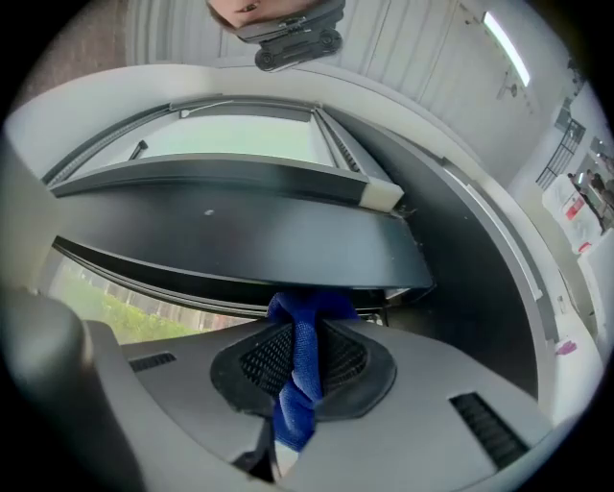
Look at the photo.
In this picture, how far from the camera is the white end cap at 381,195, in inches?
4.4
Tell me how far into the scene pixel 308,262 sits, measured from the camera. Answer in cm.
7.5
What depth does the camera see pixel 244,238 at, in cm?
7.6
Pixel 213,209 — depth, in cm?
8.5
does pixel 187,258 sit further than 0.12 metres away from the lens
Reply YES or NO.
NO
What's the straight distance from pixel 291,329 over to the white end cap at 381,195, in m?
0.127
